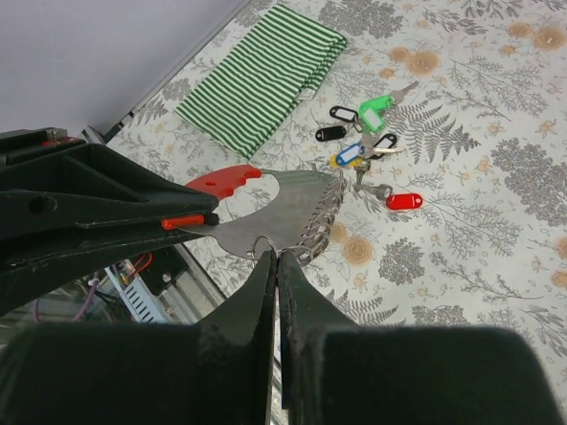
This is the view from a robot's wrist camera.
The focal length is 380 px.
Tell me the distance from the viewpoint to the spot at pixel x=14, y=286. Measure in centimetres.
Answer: about 15.0 cm
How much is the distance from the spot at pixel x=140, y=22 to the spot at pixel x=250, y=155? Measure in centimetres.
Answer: about 34.8 cm
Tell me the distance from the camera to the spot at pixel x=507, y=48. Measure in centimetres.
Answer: about 54.6 cm
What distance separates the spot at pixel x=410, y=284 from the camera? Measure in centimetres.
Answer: about 48.0 cm
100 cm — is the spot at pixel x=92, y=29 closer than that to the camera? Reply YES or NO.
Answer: YES
